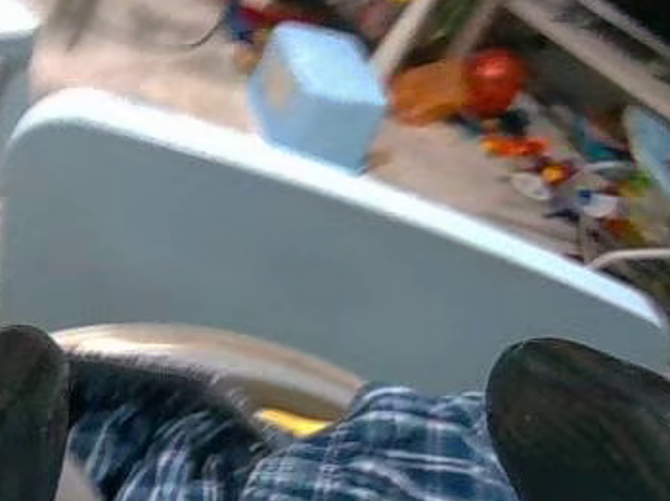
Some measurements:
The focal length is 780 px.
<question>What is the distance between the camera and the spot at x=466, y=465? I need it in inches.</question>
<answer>Roughly 10.2 inches.</answer>
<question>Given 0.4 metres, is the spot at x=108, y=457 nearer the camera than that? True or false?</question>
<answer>true</answer>
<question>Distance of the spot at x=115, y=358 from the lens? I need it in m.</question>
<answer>Maybe 0.275 metres.</answer>
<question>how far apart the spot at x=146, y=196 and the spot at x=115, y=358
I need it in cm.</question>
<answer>Around 10.4 centimetres.</answer>
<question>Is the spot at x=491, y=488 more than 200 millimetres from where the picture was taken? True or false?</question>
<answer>true</answer>
